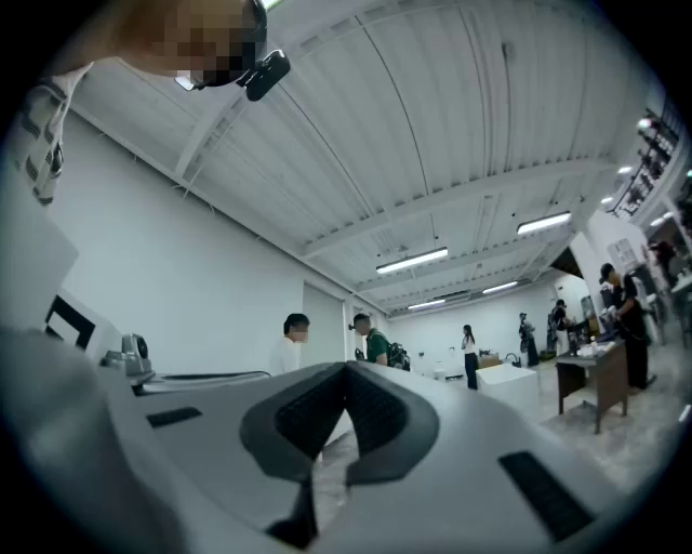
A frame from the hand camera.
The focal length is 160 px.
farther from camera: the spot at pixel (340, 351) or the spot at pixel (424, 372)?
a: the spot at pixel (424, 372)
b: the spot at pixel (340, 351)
a: the spot at pixel (424, 372)
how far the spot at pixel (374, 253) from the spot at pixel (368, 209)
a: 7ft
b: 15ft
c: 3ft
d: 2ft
c: 3ft
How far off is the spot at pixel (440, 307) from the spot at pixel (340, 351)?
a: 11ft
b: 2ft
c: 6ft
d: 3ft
a: 11ft
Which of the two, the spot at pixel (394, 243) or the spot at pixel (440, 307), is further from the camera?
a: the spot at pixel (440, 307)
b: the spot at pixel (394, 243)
a: the spot at pixel (440, 307)
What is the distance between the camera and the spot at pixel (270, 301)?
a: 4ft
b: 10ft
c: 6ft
c: 6ft
